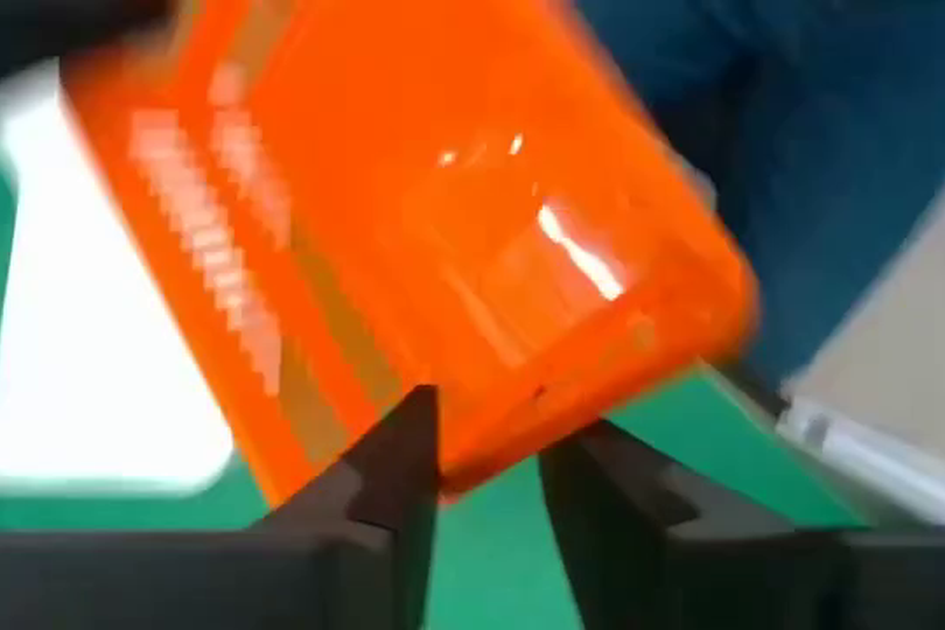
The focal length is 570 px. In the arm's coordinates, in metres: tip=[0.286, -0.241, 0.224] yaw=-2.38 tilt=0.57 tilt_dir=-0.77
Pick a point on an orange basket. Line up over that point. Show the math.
Orange basket: pixel (417, 216)
Going straight down, the gripper lands at: (487, 419)
Offset right in the picture ≈ -0.017 m
Offset up in the picture ≈ 0.060 m
Picture right, in the arm's axes = (cos(yaw), sin(yaw)) = (cos(-2.38), sin(-2.38)) = (-0.724, -0.690)
Picture up, in the arm's axes = (-sin(yaw), cos(yaw)) = (0.690, -0.724)
Move = offset right × picture right + offset up × picture up = -0.017 × (-0.724, -0.690) + 0.060 × (0.690, -0.724) = (0.054, -0.032) m
New position = tip + move = (0.286, -0.241) + (0.054, -0.032) = (0.340, -0.273) m
Length of the move = √(0.054² + (-0.032)²) = 0.063 m
Lined up already (within 0.02 m)? 0.063 ≥ 0.02, so no
